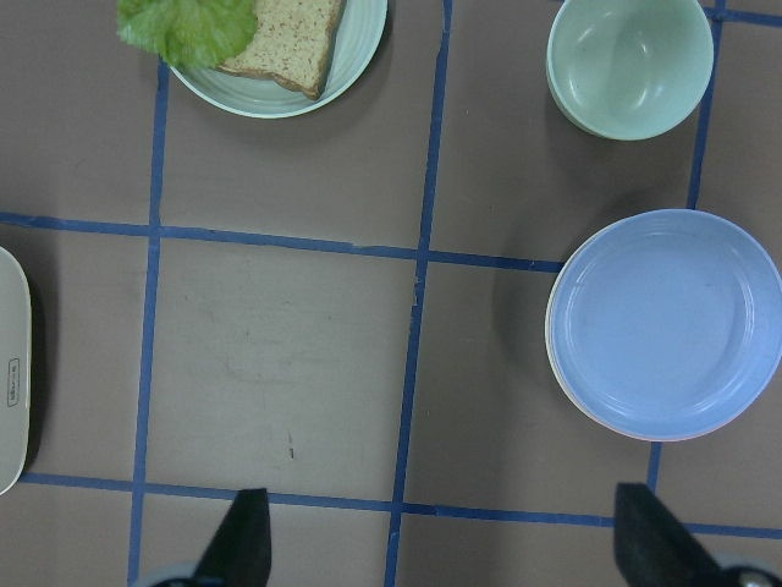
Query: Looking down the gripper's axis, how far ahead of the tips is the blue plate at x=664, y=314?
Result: 0.363 m.
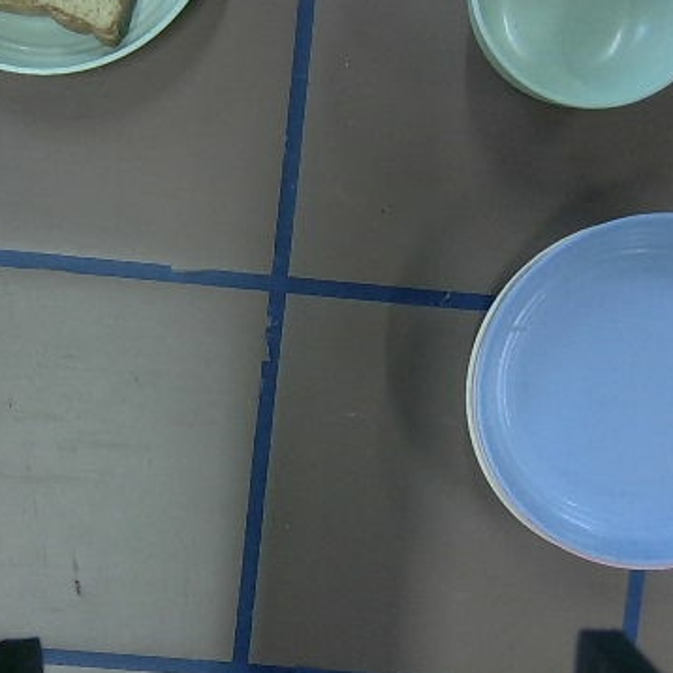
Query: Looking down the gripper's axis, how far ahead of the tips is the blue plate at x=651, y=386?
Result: 0.365 m.
